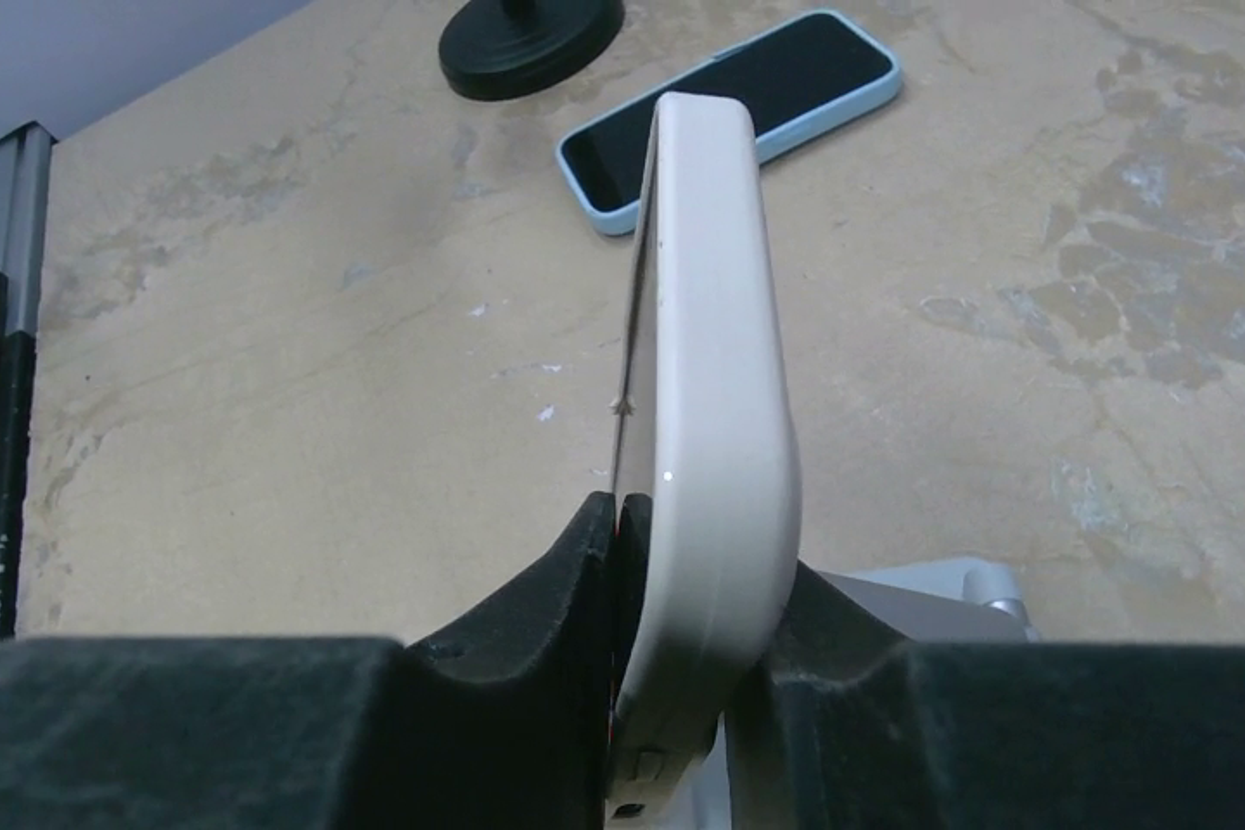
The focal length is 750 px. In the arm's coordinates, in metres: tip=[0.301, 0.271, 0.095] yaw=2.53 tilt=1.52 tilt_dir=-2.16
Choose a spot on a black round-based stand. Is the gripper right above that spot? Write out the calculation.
Black round-based stand: pixel (517, 44)
Going straight down, the gripper lands at: (753, 647)
Error right in the picture ≈ -0.106 m
Error up in the picture ≈ 0.337 m
Picture right, in the arm's axes = (cos(yaw), sin(yaw)) = (cos(2.53), sin(2.53)) = (-0.819, 0.574)
Picture up, in the arm's axes = (-sin(yaw), cos(yaw)) = (-0.574, -0.819)
Move = error right × picture right + error up × picture up = -0.106 × (-0.819, 0.574) + 0.337 × (-0.574, -0.819) = (-0.107, -0.337) m
Goal = tip + move = (0.301, 0.271) + (-0.107, -0.337) = (0.194, -0.066) m
Distance to move = √((-0.107)² + (-0.337)²) = 0.354 m
Lined up (within 0.02 m)? 0.354 ≥ 0.02, so no
